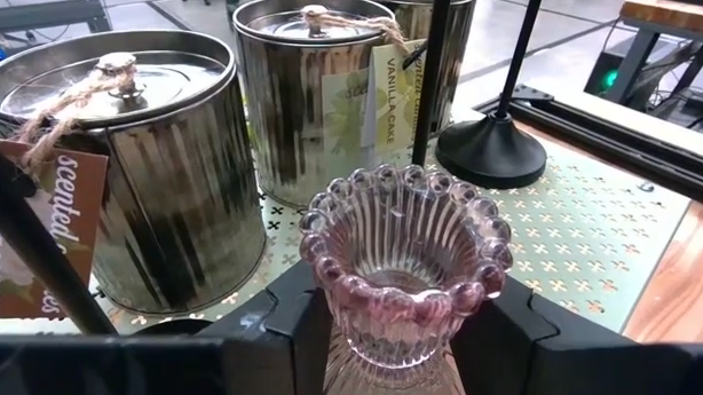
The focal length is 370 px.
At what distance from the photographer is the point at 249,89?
0.169 m

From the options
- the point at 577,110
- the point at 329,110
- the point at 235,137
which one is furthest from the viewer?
the point at 577,110

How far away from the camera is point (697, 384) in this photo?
3.6 cm

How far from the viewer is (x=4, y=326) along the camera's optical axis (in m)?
0.152

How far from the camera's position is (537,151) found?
236 millimetres

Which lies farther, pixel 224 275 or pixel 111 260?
pixel 224 275

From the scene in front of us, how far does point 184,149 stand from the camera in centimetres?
11.2

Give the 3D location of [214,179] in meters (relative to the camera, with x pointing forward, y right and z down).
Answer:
(0.128, -0.047, -0.006)

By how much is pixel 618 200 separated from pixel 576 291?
92mm

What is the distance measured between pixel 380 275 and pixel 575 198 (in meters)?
0.189

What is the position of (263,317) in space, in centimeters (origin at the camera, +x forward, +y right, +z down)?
(6.5, -1.5, 2.1)

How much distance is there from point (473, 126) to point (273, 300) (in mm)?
204

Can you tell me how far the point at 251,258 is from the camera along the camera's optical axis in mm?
170

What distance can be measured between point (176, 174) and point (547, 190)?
0.219 metres

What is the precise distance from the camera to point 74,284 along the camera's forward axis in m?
0.085

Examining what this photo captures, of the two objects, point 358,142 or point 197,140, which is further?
point 358,142

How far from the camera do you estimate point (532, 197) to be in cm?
23.0

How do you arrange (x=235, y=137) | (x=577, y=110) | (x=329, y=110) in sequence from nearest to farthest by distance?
(x=235, y=137)
(x=329, y=110)
(x=577, y=110)

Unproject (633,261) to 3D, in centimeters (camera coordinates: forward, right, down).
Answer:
(19.4, 15.0, 3.4)

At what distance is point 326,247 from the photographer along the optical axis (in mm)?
82

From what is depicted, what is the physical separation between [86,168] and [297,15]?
11.9 centimetres

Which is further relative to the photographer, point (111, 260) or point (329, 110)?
point (329, 110)

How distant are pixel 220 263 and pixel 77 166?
2.61 inches
